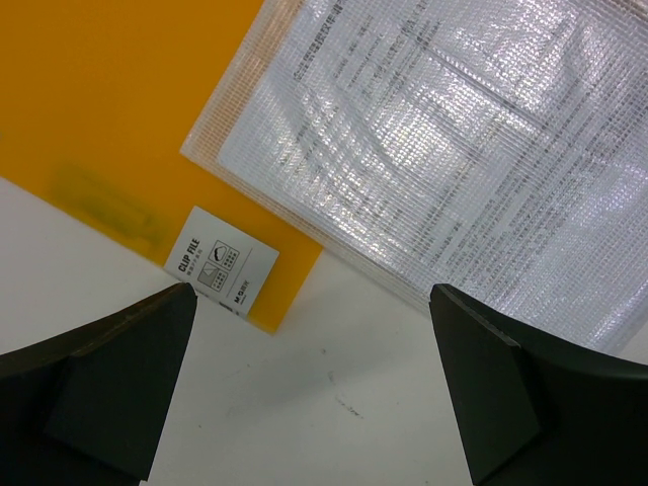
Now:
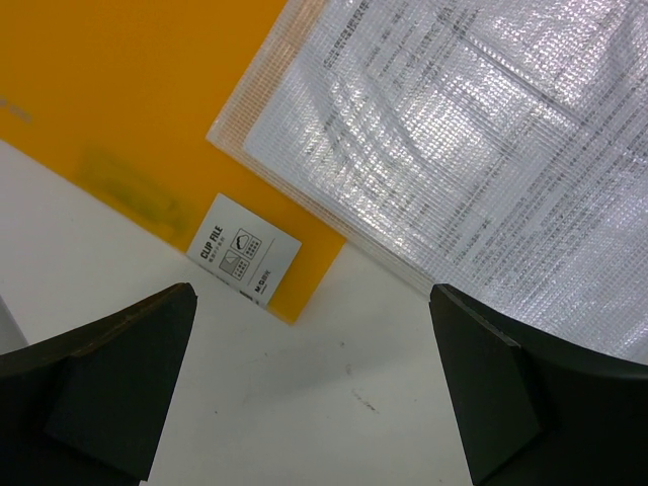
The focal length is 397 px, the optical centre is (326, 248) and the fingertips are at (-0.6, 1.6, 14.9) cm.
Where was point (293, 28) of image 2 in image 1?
[262, 43]
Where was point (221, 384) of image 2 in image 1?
[204, 397]
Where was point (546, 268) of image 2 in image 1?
[516, 267]
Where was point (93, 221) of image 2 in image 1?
[67, 238]
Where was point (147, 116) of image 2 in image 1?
[120, 132]
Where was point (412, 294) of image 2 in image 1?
[390, 298]
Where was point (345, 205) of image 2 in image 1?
[320, 213]
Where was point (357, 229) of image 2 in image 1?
[333, 236]
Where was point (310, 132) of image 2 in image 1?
[283, 143]
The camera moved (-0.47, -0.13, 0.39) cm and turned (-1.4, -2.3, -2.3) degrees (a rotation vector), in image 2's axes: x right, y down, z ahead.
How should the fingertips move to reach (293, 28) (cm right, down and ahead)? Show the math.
Match in image 1: (262, 43)
Lens distortion: small
Without the rotation = (262, 43) rotated by (1.4, 2.3, 2.3) degrees = (286, 30)
Shift in x = 286 - 293 = -7 px, too small to triangulate
Depth ~ 25.7 cm
Right of the camera ~ -2.2 cm
Down from the camera ~ -14.4 cm
From the fingertips = (right, down, depth) - fingertips = (-2.2, -14.4, 25.7) - (-0.6, 1.6, 14.9) = (-1.6, -16.0, 10.8) cm
Is that point where the fingertips would close? no
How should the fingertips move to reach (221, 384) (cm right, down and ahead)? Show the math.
Match in image 1: (204, 397)
Lens distortion: small
Without the rotation = (204, 397) rotated by (1.4, 2.3, 2.3) degrees = (217, 380)
Shift in x = 217 - 221 = -4 px, too small to triangulate
Depth ~ 31.9 cm
Right of the camera = (x - centre x) * depth / focal length = (221 - 326) * 31.9 / 397 = -8.4 cm
Down from the camera = (y - centre y) * depth / focal length = (384 - 248) * 31.9 / 397 = 10.9 cm
From the fingertips = (right, down, depth) - fingertips = (-8.4, 10.9, 31.9) - (-0.6, 1.6, 14.9) = (-7.8, 9.3, 17.0) cm
Is that point where the fingertips would close? no
